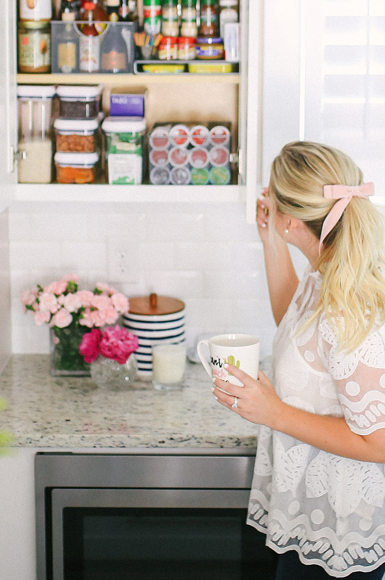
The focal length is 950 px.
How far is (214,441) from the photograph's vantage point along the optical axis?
222 cm

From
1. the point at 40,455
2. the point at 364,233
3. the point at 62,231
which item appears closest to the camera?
the point at 364,233

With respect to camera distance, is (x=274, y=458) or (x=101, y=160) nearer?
(x=274, y=458)

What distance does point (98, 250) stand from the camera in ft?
8.99

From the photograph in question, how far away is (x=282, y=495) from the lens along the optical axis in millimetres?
1938

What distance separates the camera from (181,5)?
2.42m

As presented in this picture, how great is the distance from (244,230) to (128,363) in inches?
21.2

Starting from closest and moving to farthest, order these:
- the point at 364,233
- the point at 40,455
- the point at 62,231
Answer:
the point at 364,233 < the point at 40,455 < the point at 62,231

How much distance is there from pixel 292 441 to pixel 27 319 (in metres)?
1.11

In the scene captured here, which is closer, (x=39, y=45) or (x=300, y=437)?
(x=300, y=437)

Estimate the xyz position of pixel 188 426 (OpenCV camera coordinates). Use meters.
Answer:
(-0.01, 0.31, 2.26)

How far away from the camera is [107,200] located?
2486mm

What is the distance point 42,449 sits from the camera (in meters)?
2.24

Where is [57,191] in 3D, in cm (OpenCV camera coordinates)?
(-35, -25, 243)

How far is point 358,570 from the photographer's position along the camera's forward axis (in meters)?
1.88

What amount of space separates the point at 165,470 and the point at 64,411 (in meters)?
0.29

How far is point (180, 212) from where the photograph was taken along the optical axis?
2720 millimetres

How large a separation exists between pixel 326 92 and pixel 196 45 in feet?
1.37

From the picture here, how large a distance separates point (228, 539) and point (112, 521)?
276 mm

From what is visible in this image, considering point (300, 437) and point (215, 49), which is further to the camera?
point (215, 49)

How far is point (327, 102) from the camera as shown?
103 inches

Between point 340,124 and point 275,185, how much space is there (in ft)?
2.74

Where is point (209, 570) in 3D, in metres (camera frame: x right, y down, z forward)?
(0.04, 0.65, 2.32)
